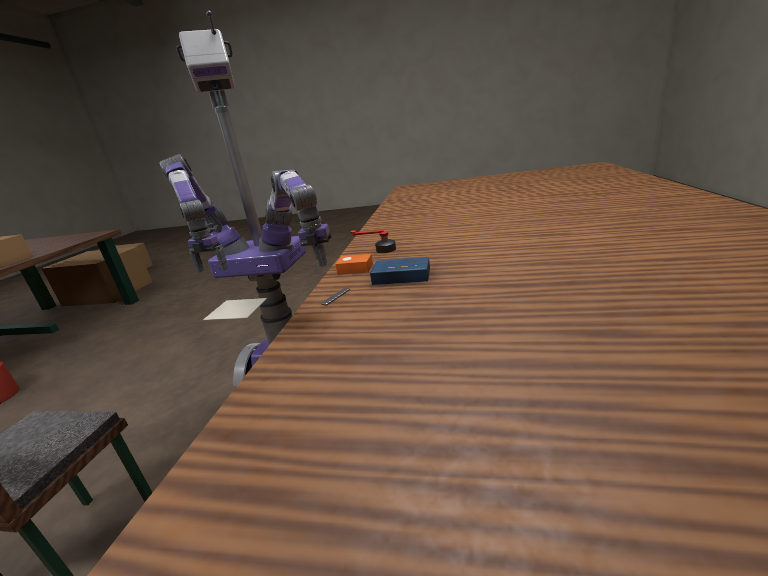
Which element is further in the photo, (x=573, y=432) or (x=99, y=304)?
(x=99, y=304)

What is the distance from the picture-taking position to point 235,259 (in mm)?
1739

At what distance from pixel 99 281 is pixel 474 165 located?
5942 millimetres

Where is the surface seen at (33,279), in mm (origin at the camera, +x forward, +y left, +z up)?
(4222, 3953, 96)

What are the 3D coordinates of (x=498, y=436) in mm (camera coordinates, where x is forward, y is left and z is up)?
(698, -213, -277)

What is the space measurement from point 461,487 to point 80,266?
4951 millimetres

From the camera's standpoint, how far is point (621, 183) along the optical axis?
245.6 centimetres

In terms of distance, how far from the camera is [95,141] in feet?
25.466

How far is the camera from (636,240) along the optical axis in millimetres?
1500

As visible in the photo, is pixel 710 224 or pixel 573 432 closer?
pixel 573 432

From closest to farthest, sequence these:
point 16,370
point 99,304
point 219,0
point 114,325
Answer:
1. point 16,370
2. point 114,325
3. point 99,304
4. point 219,0

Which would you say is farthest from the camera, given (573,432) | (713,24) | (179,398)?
(713,24)

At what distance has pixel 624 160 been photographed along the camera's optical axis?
6.450 m

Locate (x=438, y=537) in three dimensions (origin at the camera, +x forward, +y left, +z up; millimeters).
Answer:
(545, -79, -363)

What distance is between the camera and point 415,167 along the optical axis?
7049 mm

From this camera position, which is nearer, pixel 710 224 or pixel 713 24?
pixel 710 224

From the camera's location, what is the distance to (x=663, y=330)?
0.928 meters

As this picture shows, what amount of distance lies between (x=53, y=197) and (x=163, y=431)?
23.670ft

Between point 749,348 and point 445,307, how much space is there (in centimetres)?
71.8

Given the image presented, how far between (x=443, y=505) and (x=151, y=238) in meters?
8.498

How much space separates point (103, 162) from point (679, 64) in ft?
34.784

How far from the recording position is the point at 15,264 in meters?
3.019

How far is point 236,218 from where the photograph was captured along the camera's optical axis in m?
8.074
